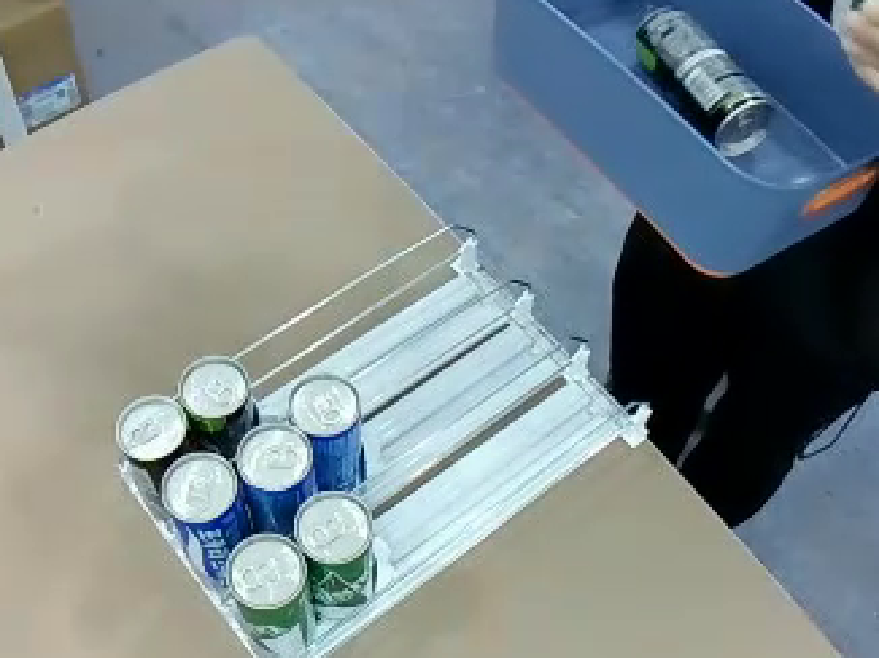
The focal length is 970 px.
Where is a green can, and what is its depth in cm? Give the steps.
Position in the image: (335, 524)
Edge pixels: (304, 557), (371, 552)
Span in the image = √((371 − 304)² + (557 − 552)²) = 67 px
True span ≈ 4.4 cm
Depth = focal length × true span / span in the image = 970 × 4.4 / 67 = 63.7 cm
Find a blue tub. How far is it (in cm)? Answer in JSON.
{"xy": [670, 182], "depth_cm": 59.8}
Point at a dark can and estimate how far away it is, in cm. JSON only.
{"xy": [688, 66], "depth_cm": 63.2}
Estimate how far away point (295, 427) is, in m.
0.657
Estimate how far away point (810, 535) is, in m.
1.832
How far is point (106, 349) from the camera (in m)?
0.835
